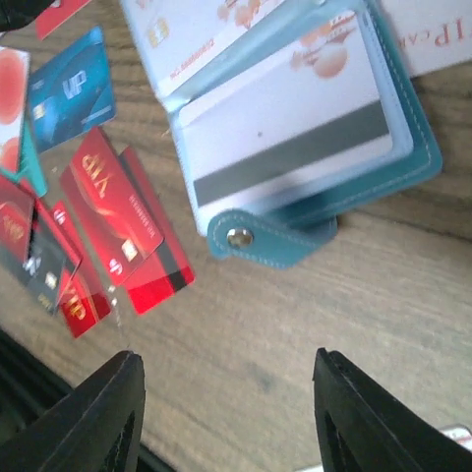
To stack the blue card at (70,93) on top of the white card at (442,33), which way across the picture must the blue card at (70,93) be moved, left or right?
right
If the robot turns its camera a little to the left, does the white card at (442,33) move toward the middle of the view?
no
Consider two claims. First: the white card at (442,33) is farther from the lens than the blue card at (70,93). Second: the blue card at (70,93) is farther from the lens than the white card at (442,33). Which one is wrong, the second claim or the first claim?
the first claim
